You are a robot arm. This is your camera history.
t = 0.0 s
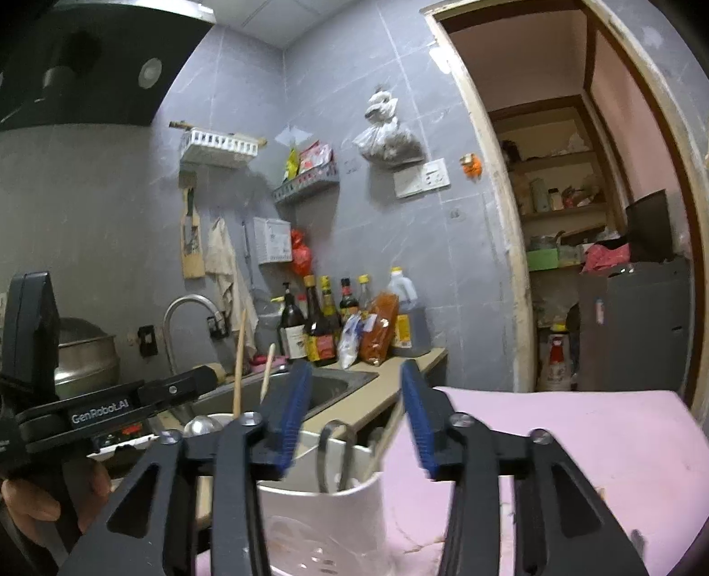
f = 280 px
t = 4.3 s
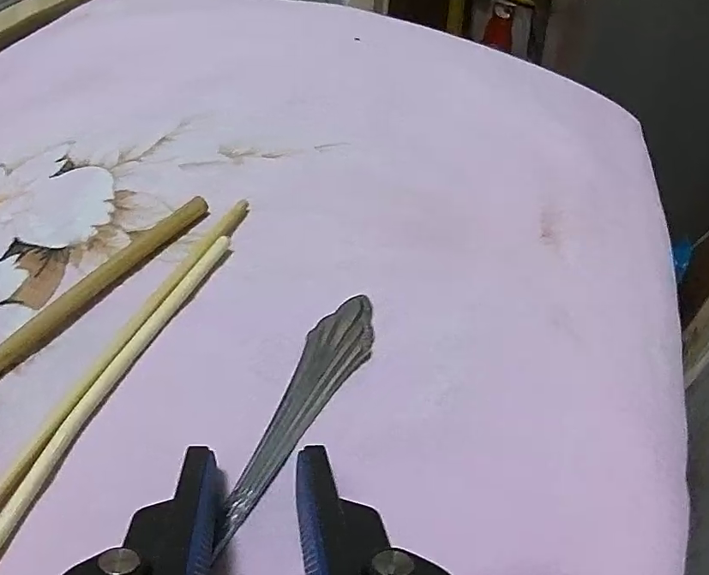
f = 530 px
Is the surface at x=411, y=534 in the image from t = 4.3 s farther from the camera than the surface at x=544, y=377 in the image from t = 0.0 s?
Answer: Nope.
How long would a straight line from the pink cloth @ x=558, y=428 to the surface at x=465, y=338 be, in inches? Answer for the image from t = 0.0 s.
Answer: About 19.3 inches.
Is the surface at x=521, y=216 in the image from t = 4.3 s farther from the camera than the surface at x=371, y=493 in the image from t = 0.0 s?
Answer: Yep.
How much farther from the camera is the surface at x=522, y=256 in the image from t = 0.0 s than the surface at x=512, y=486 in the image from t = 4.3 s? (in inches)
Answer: 20.6 inches.
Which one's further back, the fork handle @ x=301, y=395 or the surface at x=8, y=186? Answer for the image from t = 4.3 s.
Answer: The surface at x=8, y=186.
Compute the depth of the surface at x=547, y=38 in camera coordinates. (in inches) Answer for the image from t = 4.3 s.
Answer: About 49.9 inches.
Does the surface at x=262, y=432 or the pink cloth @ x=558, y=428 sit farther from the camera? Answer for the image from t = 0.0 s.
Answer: The pink cloth @ x=558, y=428.
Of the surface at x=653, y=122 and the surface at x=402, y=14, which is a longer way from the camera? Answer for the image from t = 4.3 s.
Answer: The surface at x=653, y=122.
